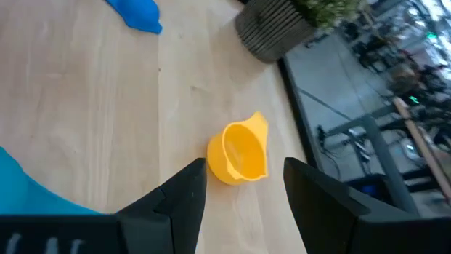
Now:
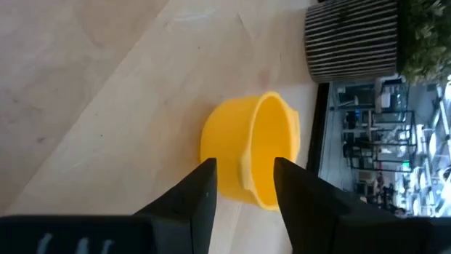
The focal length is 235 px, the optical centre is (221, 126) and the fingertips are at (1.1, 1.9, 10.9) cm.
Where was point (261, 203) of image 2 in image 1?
[247, 179]
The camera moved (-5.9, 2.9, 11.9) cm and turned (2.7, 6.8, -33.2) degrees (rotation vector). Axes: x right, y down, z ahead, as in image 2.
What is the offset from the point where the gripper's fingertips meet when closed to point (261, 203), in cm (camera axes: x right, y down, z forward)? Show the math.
Match in image 1: (247, 179)
Lens distortion: small
With the camera's turn undone = (247, 179) rotated by (-2.7, -6.8, 33.2) degrees = (184, 188)
Parallax in x = 184 - 261 = -77 px
Pixels from centre = 184 - 221 = -37 px
Depth = (focal length * move right - pixels from centre * move ahead) / parallax = (235 * (-5.9) - (-37) * 11.9) / (-77) = (-1386.5 - (-440.3)) / (-77) = -946.2 / (-77) = 12.3 cm
Right of the camera = (x - centre x) * depth / focal length = (261 - 221) * 12.3 / 235 = 2.1 cm
Down from the camera = (y - centre y) * depth / focal length = (203 - 126) * 12.3 / 235 = 4.0 cm
Offset = (right, down, depth) - fingertips = (2.1, 4.0, 12.3) - (1.1, 1.9, 10.9) = (1.0, 2.1, 1.4) cm
Would the fingertips close on that exact spot? no
